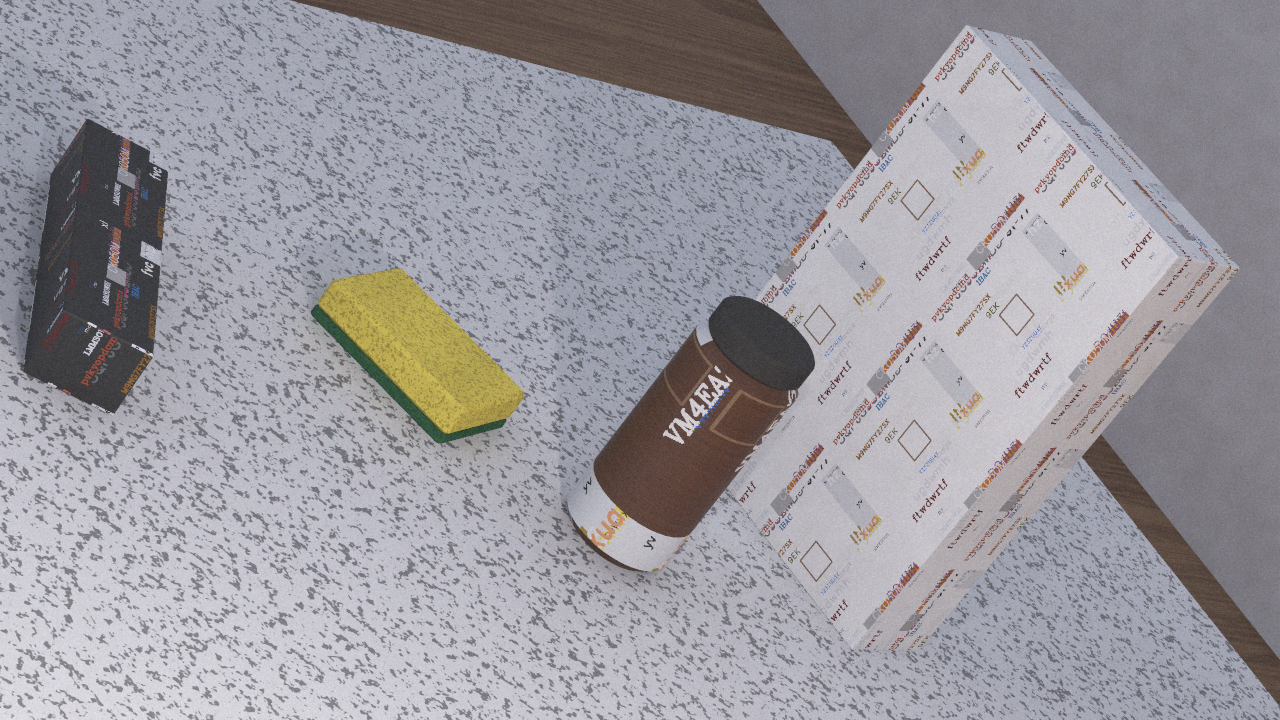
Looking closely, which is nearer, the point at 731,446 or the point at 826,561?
the point at 731,446

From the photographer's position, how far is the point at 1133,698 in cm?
200.3

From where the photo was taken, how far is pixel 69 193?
166.5 cm

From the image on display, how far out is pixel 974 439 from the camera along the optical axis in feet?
5.90

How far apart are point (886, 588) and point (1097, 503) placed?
402 mm

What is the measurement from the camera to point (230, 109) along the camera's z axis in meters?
1.91

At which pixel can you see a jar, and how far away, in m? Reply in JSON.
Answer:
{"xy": [690, 434], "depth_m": 1.719}

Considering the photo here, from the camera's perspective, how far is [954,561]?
183.3 cm

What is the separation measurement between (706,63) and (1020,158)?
116.47 inches

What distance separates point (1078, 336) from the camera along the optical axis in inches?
69.40

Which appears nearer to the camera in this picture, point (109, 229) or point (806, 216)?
point (109, 229)

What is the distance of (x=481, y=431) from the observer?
1.78 metres

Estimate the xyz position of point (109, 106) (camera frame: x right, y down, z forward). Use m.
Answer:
(-0.276, -0.132, 1.824)

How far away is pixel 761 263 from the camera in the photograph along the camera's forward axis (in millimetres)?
2177

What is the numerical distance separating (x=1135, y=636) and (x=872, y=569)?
0.30 meters

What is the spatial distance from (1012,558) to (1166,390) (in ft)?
8.06

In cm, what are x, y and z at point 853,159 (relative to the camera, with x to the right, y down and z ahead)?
(29.2, -27.4, 478.2)
